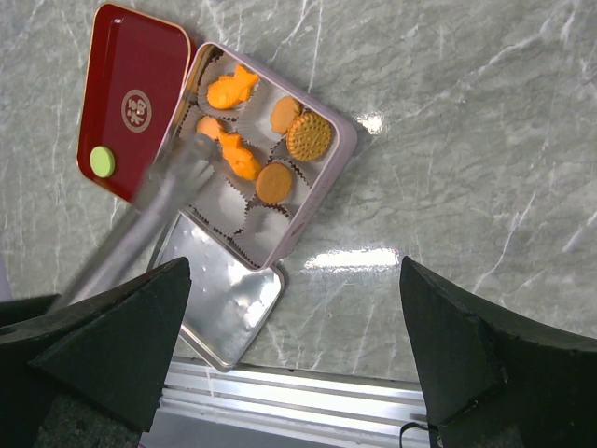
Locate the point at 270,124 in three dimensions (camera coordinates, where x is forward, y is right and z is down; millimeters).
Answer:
(400, -38, -106)

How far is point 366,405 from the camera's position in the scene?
42.9 cm

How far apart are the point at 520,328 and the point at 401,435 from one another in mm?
377

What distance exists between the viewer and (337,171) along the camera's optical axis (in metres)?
0.374

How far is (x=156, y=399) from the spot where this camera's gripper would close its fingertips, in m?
0.066

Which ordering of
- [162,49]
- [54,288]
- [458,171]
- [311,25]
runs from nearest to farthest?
[458,171] < [311,25] < [162,49] < [54,288]

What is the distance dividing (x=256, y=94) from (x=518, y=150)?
0.259 m

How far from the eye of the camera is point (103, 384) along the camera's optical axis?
87 mm

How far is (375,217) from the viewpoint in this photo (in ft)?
1.265

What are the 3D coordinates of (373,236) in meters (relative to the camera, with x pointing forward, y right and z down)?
(0.390, 0.073, 0.015)

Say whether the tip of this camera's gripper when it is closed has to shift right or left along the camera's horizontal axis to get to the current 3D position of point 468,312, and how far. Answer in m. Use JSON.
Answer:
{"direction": "right", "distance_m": 0.045}

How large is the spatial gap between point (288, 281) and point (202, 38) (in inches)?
12.09

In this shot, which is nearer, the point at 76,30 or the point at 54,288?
the point at 76,30

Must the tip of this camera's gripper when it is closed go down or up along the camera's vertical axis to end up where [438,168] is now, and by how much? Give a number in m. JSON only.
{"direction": "up", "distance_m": 0.070}

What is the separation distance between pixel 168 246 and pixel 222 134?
7.92 inches

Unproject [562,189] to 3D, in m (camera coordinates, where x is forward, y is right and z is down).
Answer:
(0.313, 0.221, -0.028)

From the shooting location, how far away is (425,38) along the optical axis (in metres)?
0.336

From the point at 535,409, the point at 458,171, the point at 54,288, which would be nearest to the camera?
the point at 535,409

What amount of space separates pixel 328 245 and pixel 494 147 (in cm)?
19.1

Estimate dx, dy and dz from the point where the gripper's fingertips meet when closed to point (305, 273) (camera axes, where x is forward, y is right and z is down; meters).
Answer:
(0.283, 0.006, 0.042)

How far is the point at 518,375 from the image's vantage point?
0.065 meters

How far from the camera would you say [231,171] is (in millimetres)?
419

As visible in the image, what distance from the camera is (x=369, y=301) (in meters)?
0.405

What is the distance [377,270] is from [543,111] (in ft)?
0.690

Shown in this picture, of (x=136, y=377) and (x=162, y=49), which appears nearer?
(x=136, y=377)

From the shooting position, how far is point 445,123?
342 millimetres

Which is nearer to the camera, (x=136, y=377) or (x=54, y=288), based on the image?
(x=136, y=377)
